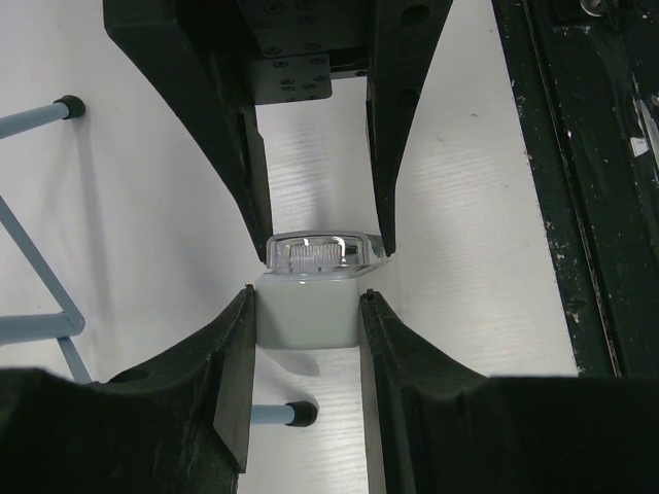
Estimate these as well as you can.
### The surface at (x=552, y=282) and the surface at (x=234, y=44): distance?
29.4 centimetres.

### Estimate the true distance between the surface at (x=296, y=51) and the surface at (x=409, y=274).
22.1 centimetres.

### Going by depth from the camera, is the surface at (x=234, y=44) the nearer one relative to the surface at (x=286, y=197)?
Yes.

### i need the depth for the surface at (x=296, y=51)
14.9 centimetres.

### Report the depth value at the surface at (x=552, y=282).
32.2 centimetres.

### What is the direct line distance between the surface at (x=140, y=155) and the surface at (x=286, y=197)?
14.4 centimetres.

